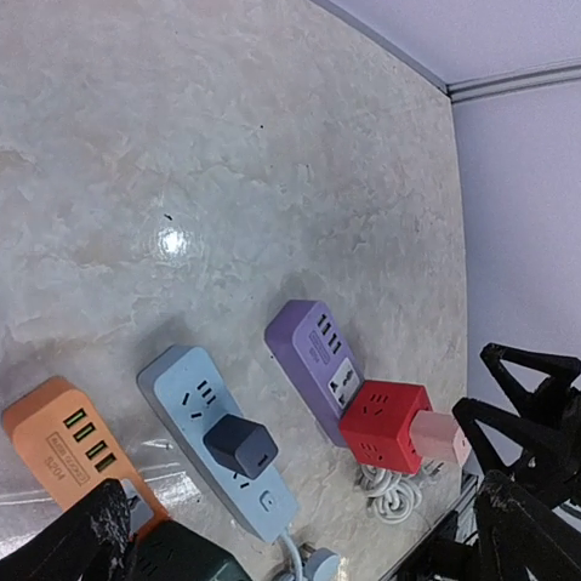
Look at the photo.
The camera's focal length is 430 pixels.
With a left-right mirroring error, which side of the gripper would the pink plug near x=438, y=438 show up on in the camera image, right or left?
left

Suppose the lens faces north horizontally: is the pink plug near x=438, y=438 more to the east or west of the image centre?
east

